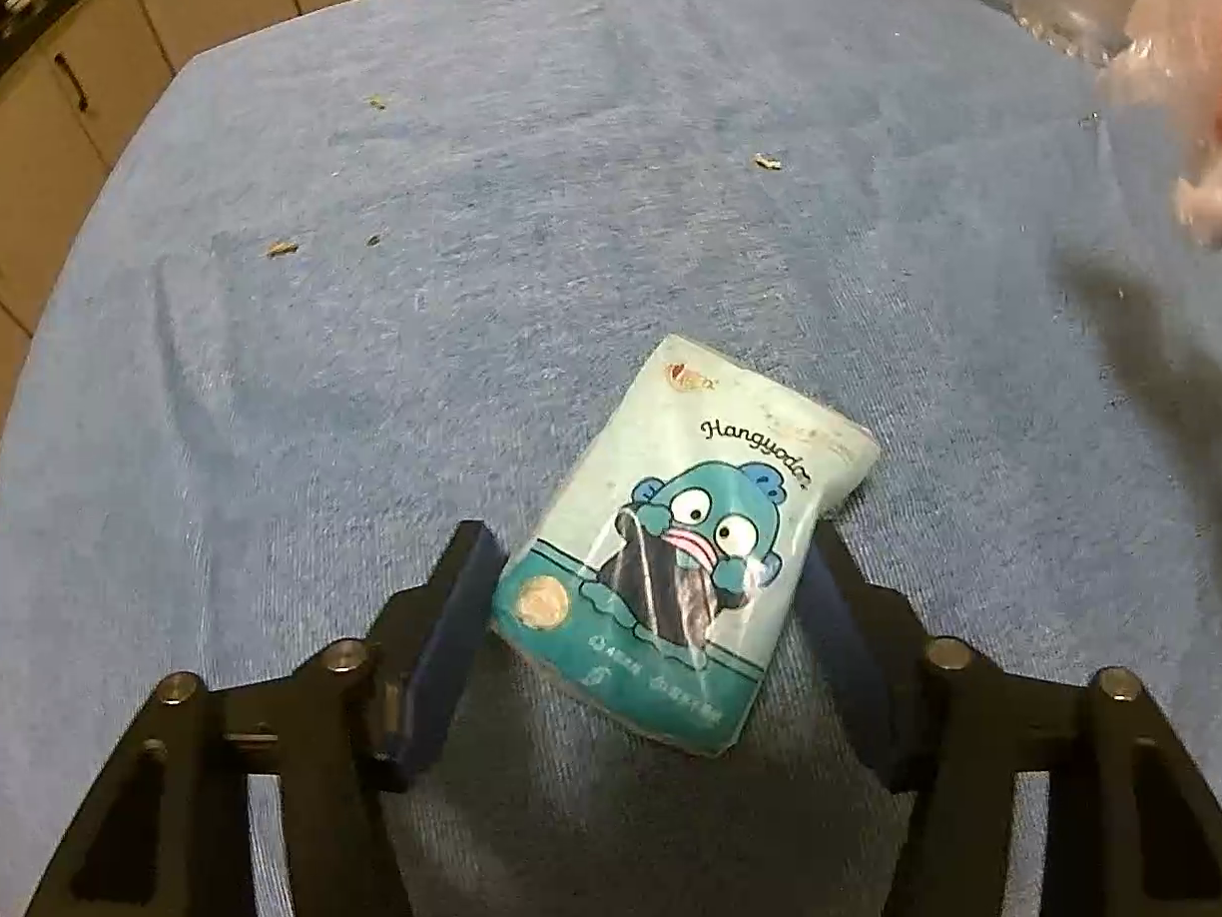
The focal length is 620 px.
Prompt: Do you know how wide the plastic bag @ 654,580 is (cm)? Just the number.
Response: 5.0

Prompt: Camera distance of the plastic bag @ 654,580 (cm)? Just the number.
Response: 10.8

